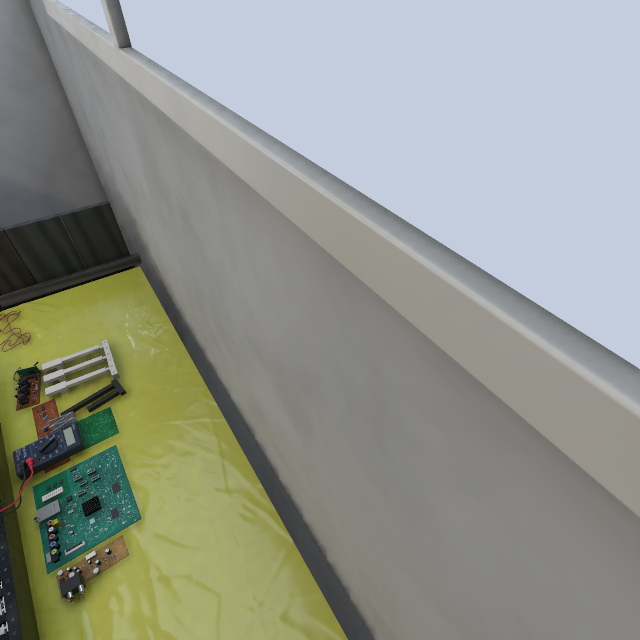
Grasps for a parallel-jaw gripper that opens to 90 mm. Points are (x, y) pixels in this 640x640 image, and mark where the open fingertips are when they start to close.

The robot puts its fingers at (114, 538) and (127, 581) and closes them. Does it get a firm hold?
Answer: No

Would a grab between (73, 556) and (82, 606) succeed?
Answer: Yes

